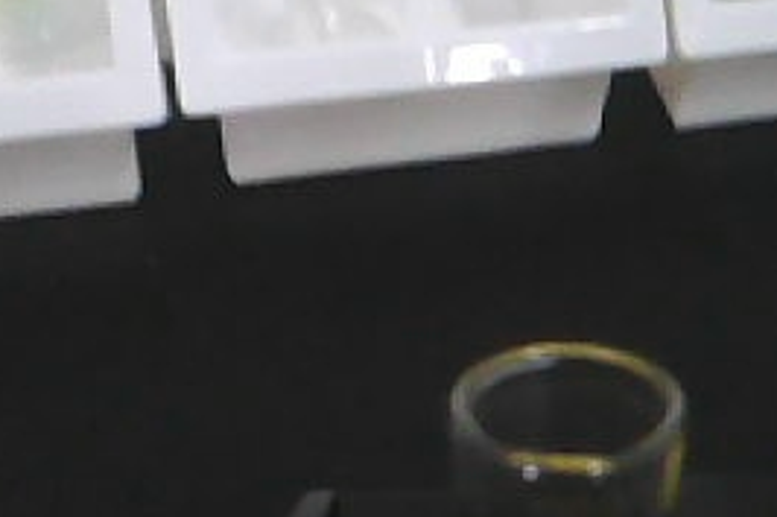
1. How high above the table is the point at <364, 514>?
0.242 m
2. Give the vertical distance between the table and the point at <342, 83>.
0.057 m
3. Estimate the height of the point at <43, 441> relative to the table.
0.000 m
